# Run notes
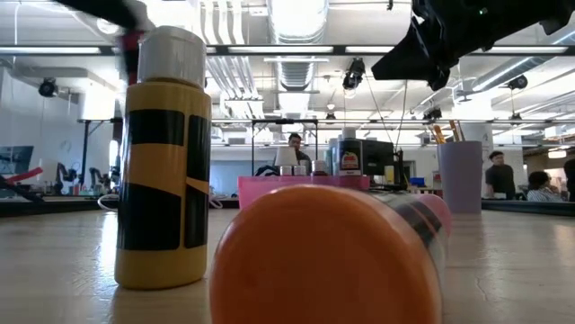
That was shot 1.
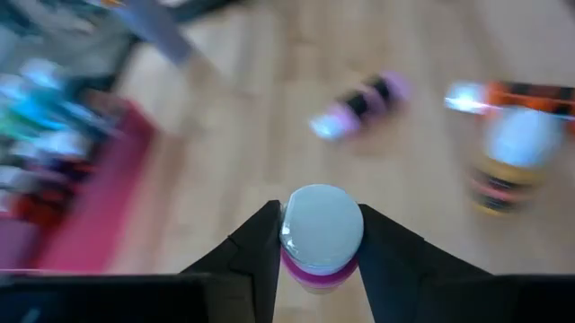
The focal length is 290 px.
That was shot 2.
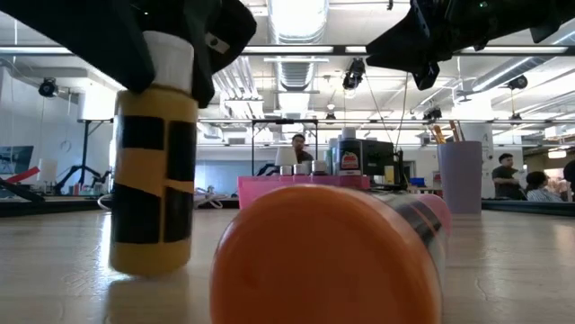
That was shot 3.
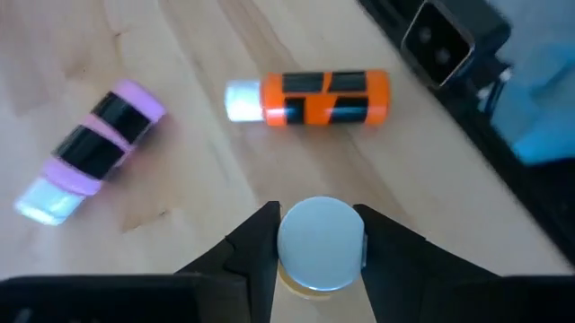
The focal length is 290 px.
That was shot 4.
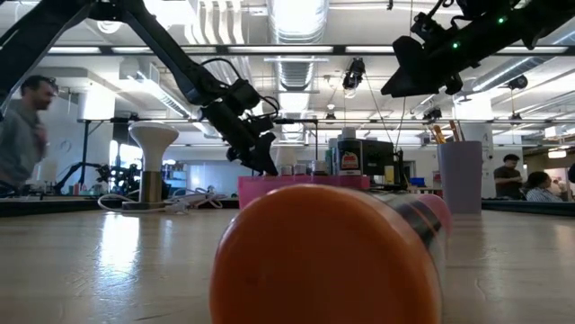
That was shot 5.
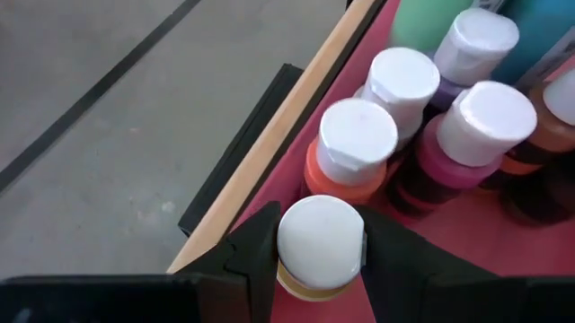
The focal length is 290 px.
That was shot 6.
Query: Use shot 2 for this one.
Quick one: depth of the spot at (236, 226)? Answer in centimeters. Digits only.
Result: 32.1
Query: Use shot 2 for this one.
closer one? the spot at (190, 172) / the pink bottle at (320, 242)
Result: pink bottle at (320, 242)
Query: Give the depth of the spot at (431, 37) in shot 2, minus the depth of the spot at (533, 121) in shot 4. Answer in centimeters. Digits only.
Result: 13.8
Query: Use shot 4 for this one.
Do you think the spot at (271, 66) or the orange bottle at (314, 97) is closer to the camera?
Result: orange bottle at (314, 97)
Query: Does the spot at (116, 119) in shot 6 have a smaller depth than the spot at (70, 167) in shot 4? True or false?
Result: False
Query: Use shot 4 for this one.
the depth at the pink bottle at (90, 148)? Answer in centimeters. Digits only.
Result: 17.3
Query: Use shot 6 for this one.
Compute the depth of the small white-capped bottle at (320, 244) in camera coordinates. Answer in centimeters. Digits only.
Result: 8.3
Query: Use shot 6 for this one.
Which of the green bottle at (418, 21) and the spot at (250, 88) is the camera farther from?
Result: spot at (250, 88)
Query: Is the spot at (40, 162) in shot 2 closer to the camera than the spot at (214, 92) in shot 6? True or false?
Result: True
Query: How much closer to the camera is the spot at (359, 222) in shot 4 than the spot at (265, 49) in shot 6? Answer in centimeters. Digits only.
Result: 132.4
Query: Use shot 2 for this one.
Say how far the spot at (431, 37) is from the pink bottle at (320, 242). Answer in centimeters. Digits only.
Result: 34.6
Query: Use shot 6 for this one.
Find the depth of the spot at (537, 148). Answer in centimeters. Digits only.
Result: 14.3
